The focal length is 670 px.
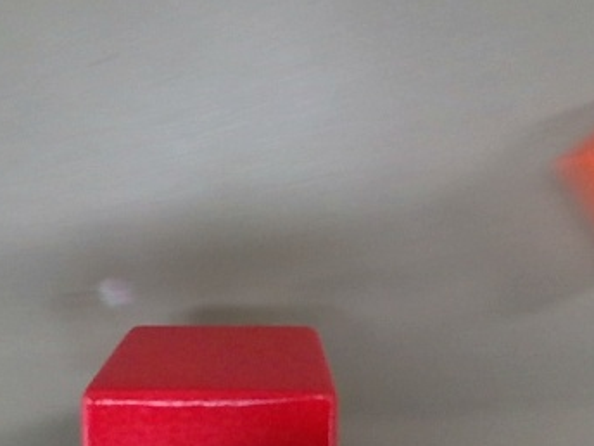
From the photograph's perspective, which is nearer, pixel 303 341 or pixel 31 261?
pixel 303 341

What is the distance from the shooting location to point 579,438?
0.248m

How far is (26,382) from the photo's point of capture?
0.226 metres

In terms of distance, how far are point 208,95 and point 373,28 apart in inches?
2.41

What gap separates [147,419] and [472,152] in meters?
0.154

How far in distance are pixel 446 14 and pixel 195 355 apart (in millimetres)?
149

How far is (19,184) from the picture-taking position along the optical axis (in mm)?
223

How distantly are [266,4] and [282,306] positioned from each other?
0.104 meters

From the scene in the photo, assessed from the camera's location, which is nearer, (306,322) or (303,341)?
(303,341)

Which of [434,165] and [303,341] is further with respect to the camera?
[434,165]

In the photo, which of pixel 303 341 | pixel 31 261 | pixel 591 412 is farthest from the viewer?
pixel 591 412

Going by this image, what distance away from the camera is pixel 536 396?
9.67 inches

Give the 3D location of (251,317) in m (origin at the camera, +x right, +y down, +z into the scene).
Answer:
(-0.016, 0.033, 0.234)

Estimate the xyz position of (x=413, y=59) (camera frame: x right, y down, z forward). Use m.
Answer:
(0.040, -0.056, 0.234)

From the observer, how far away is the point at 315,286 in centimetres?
23.5

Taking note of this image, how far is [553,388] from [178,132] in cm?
16.2

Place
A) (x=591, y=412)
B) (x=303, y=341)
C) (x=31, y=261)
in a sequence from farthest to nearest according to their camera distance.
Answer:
(x=591, y=412), (x=31, y=261), (x=303, y=341)

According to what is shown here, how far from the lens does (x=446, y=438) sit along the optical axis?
0.243 meters

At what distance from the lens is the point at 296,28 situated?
23.0 cm

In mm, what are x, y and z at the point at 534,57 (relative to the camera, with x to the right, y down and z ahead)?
(82, -57, 239)

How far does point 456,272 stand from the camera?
240 millimetres

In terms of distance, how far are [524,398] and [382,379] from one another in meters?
0.053

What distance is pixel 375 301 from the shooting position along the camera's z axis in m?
0.238
